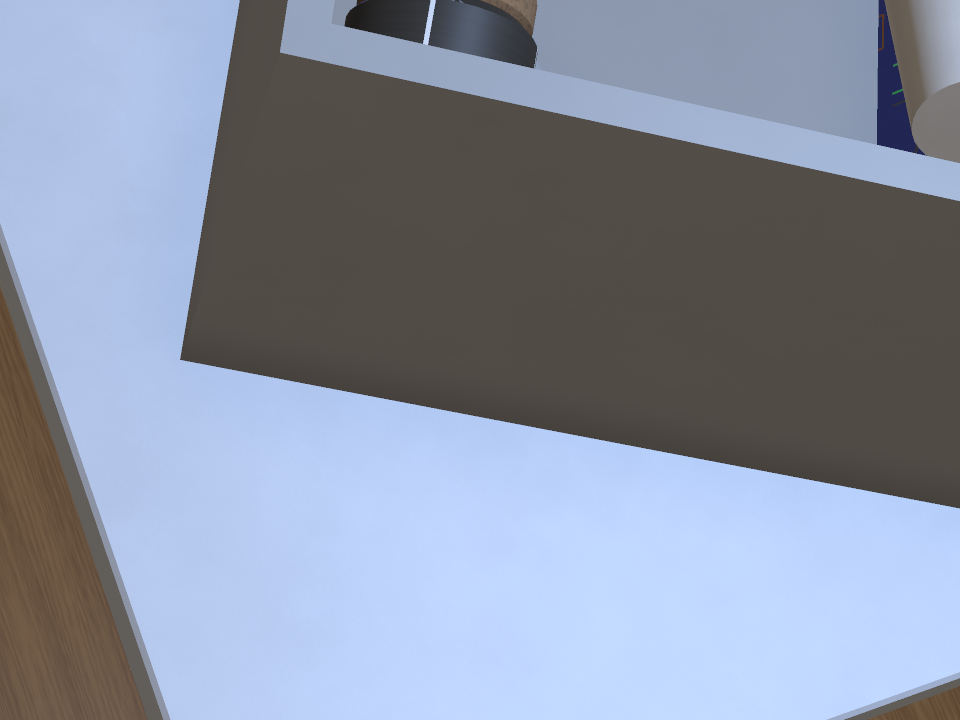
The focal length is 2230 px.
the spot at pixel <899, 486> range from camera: 0.89 metres
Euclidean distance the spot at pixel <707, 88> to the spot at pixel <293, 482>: 0.26 metres
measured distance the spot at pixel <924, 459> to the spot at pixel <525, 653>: 0.17 metres
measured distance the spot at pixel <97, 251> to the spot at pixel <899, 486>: 0.33 metres
